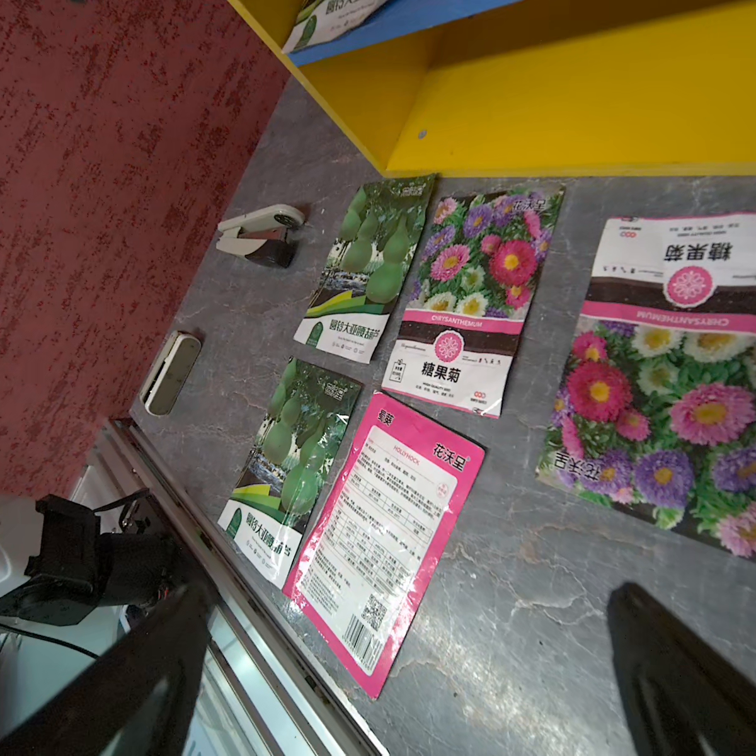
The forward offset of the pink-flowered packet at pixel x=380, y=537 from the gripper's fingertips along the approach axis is 17.0 centimeters.
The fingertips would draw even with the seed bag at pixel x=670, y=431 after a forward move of 13.3 centimeters.
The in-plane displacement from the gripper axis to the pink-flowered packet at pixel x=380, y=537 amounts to 1.6 centimeters left and 15.9 centimeters down.
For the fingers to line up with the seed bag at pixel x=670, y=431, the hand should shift 14.7 centimeters right.
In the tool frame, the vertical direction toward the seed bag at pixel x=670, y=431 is down.
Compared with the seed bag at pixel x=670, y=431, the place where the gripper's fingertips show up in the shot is lower.
